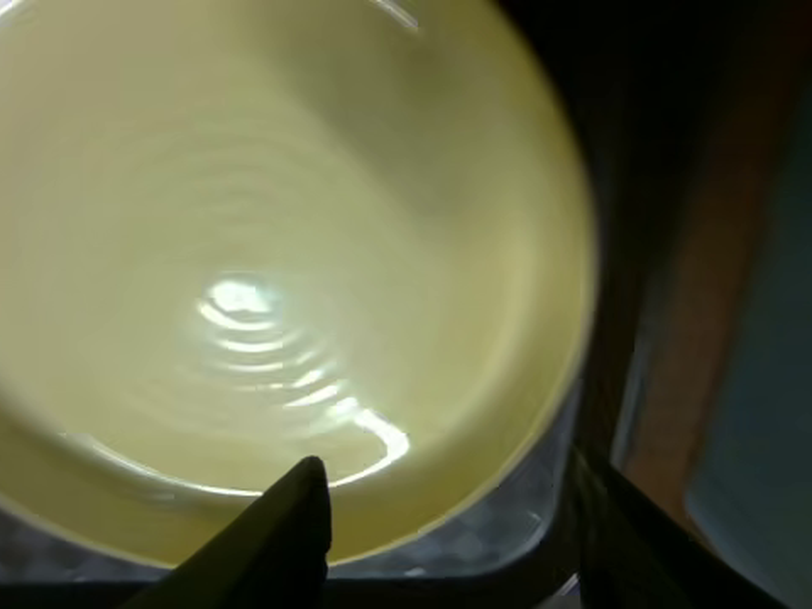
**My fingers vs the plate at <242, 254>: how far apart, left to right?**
5.6 cm left

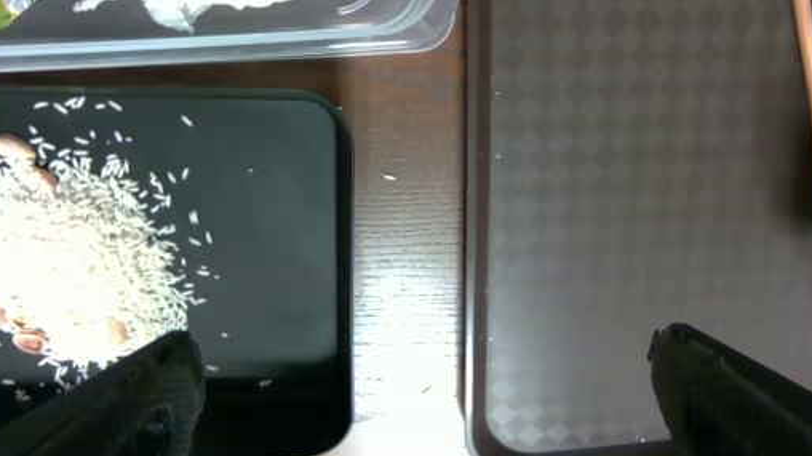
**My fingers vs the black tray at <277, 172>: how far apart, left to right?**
7.3 cm left

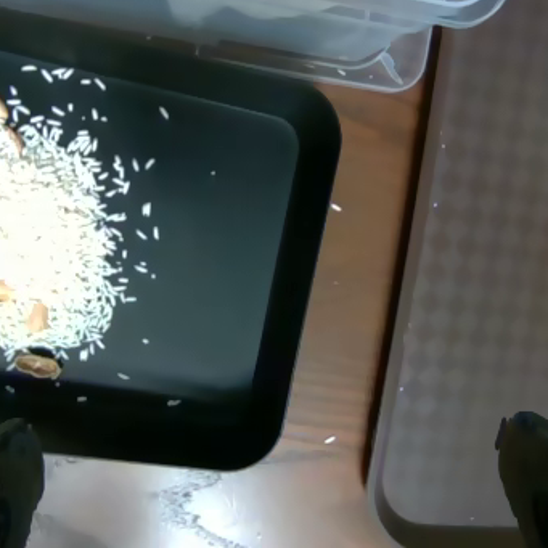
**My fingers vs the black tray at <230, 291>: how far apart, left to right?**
1.9 cm left

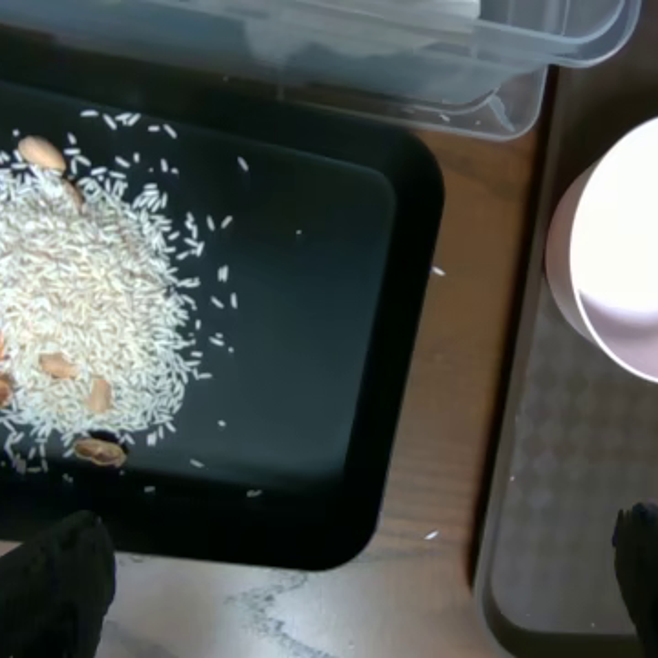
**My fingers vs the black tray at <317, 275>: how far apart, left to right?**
1.9 cm left

